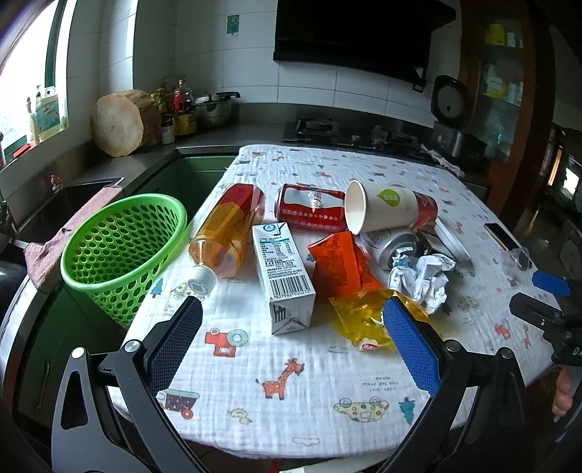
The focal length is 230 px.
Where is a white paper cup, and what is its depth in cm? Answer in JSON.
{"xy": [378, 211], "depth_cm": 24.9}
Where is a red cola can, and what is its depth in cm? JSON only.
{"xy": [309, 211], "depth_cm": 32.2}
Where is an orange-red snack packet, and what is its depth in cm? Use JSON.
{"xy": [340, 266], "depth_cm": 25.2}
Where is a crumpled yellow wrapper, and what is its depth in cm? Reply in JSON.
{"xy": [364, 317], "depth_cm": 19.4}
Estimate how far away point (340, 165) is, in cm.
61.3
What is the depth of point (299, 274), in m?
0.200
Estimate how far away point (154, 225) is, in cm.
43.7
